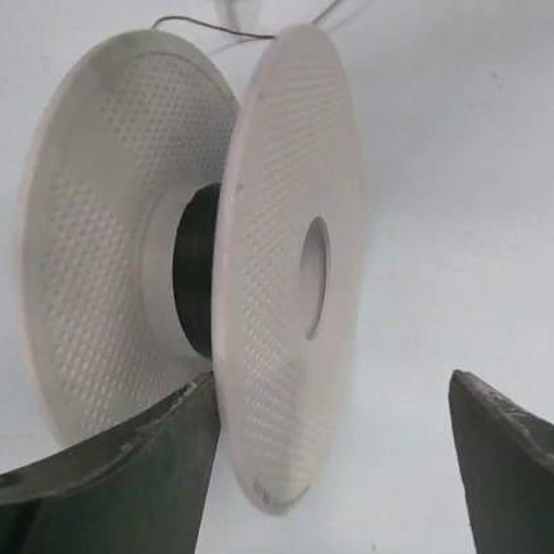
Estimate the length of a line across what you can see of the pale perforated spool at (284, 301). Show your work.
True size ≈ 17.3 cm
Edge pixels: (269, 510), (306, 25)
Size in the image = sqrt((306 - 269)^2 + (510 - 25)^2) = 486 px
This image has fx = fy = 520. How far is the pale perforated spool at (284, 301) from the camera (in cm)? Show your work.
Distance from the camera = focal length * true size / size in the image = 520 * 17.3 / 486 = 18.5 cm
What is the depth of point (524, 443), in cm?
9.1
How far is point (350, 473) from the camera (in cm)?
31.7
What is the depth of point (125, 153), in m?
0.185
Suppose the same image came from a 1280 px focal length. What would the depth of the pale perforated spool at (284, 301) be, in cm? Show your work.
Distance from the camera = focal length * true size / size in the image = 1280 * 17.3 / 486 = 45.6 cm
